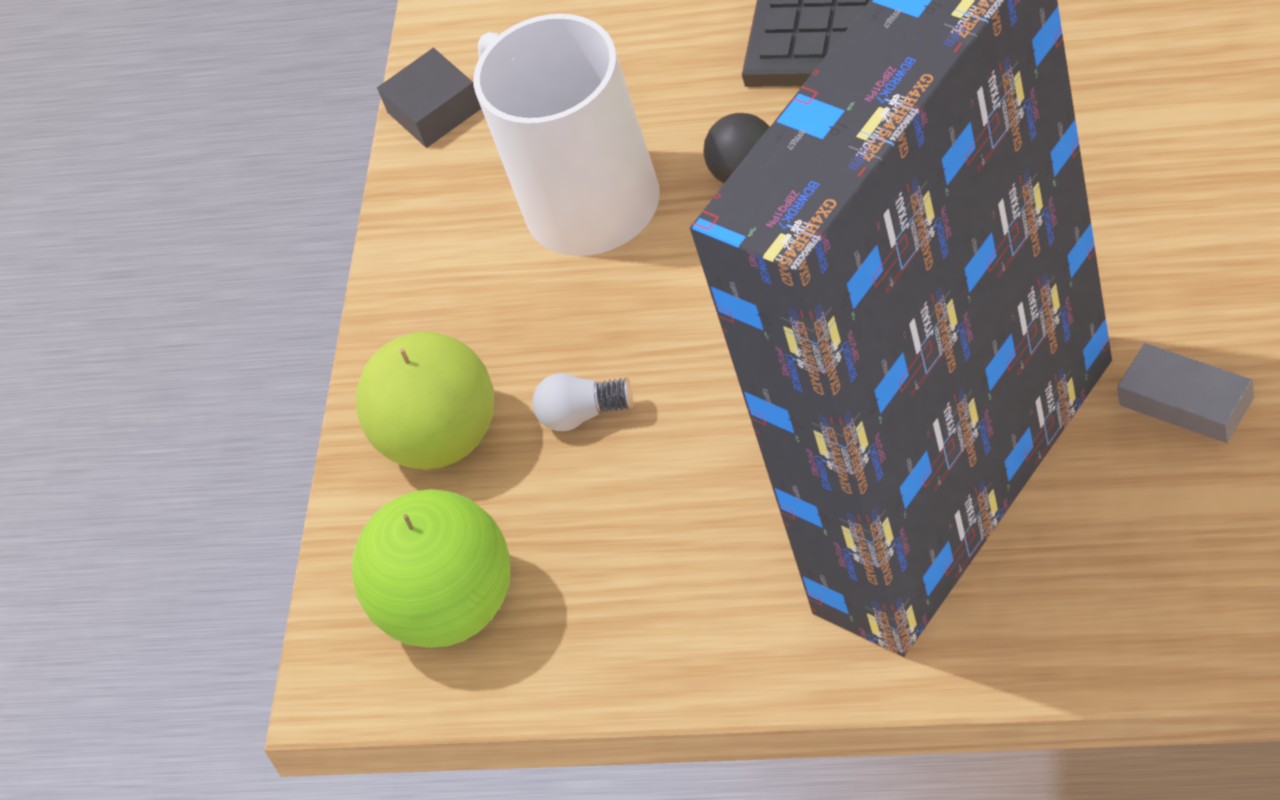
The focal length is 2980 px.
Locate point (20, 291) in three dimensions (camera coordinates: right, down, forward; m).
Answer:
(-0.565, -0.099, 2.721)

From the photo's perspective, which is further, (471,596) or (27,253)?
(27,253)

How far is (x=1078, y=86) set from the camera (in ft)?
5.197

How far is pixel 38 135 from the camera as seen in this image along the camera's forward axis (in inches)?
111.76

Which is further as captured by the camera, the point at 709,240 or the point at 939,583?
the point at 939,583

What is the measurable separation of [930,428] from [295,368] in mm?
1339

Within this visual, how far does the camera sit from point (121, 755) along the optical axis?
2.390 meters

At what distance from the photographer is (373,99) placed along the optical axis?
9.088 feet

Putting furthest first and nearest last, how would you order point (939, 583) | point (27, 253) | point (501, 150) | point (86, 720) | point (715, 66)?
1. point (27, 253)
2. point (86, 720)
3. point (715, 66)
4. point (501, 150)
5. point (939, 583)

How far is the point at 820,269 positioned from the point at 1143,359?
12.48 inches

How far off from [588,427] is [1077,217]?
11.32 inches

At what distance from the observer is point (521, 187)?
156.1 cm

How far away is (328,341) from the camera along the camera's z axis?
2604mm

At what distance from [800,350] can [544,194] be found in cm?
36.3

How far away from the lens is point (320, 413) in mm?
2557

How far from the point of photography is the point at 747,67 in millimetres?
1625

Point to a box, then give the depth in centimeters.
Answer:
(910, 297), 126.1 centimeters

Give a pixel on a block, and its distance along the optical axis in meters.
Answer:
(1185,392), 1.432 meters

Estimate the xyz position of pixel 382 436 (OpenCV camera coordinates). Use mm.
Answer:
(-128, 18, 1488)
